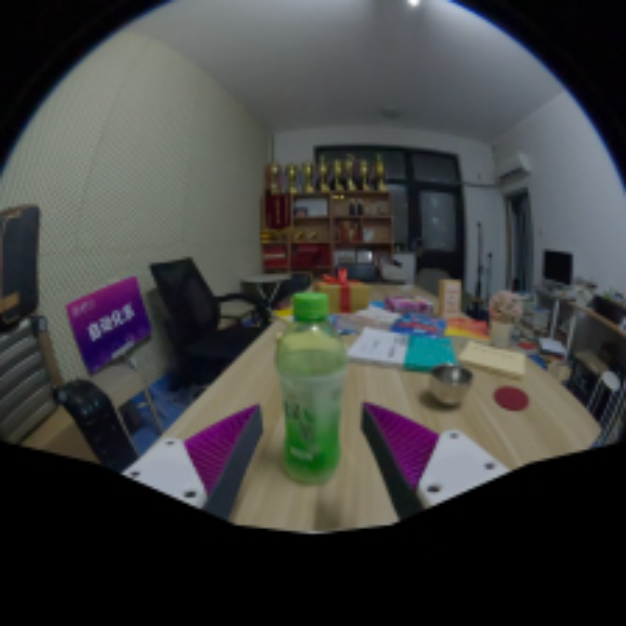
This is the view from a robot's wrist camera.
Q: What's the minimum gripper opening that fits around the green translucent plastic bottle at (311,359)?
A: ~4.9 centimeters.
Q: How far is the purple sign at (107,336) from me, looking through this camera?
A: ~96.2 centimeters.
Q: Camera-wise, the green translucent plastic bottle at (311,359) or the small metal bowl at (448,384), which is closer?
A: The green translucent plastic bottle.
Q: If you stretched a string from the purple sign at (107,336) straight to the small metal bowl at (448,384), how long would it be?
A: ~148.9 centimeters.
